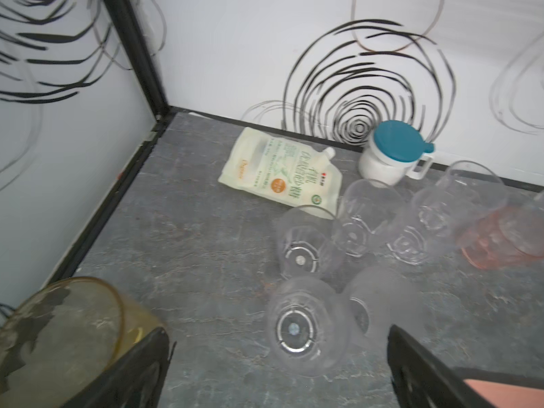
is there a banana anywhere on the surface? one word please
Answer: no
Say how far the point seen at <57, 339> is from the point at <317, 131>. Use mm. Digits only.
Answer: 485
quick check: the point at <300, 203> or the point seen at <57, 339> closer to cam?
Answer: point seen at <57, 339>
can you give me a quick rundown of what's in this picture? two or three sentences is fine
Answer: a grey surface holds a group of clear cups, a white mug with a teal lid, a pale pouch with printed writing and a pinkish see-through cup. a big amber see-through container sits in the lower left corner, and dark gripper fingers poke in at the bottom. the white walls behind have black swirly line patterns on them.
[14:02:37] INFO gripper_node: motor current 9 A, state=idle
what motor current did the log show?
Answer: the log showed a motor current of 9 A.
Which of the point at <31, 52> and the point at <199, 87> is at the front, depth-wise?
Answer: point at <31, 52>
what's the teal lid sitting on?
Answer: the white mug
